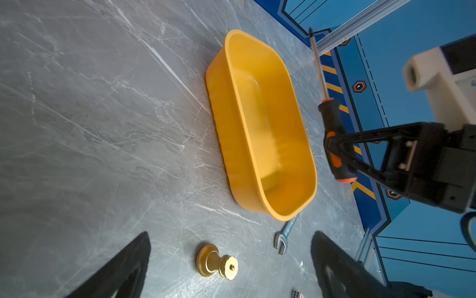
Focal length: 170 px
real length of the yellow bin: 23 centimeters
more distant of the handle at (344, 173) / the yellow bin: the yellow bin
